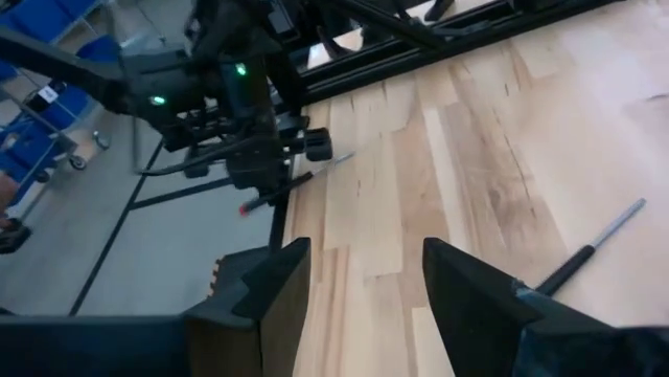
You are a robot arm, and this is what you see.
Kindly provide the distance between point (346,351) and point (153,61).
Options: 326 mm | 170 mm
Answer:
326 mm
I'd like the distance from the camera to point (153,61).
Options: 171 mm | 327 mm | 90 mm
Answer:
327 mm
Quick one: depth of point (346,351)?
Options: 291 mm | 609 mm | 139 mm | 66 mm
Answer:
291 mm
